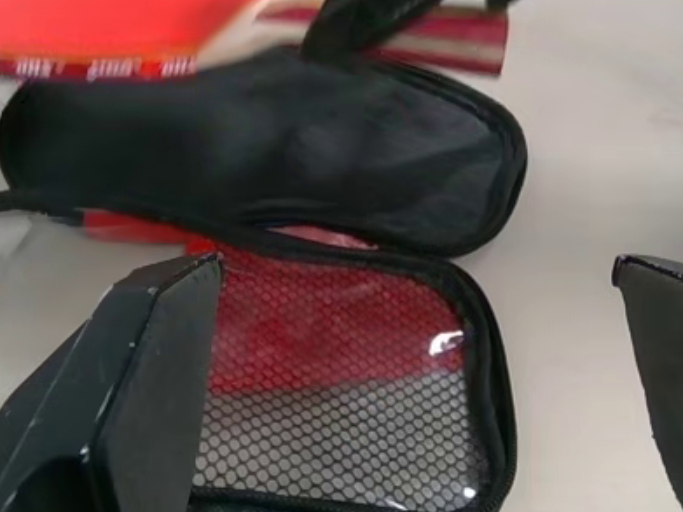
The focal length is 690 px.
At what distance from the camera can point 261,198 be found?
0.313 meters

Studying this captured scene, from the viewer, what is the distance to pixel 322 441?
0.229 meters

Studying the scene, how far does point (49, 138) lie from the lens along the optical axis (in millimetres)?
353

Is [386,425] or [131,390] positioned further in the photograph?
[386,425]

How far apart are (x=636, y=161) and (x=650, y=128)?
0.098 feet

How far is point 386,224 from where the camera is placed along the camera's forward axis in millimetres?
292

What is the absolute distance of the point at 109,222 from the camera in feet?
0.990

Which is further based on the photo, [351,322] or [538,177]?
[538,177]

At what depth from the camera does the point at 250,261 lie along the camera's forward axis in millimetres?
275

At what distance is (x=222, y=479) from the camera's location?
215 millimetres

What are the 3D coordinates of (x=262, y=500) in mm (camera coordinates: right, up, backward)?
(-23, -72, -207)

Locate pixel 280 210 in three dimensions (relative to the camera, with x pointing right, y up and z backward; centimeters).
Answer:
(-2.6, 2.0, -30.1)

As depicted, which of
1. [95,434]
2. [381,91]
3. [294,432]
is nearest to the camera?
[95,434]

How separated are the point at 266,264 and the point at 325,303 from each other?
29 millimetres

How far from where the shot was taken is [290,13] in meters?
0.268

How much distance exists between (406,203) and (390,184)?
16 mm

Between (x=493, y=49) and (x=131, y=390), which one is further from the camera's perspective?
(x=493, y=49)

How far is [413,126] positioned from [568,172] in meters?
0.078

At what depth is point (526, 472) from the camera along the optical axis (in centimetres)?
22.0

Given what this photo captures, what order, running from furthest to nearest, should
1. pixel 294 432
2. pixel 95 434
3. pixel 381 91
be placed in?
pixel 381 91
pixel 294 432
pixel 95 434

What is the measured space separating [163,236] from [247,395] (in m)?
0.092

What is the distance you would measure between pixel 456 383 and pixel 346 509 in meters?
0.060

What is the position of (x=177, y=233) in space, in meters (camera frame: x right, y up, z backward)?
(-0.069, 0.010, -0.294)
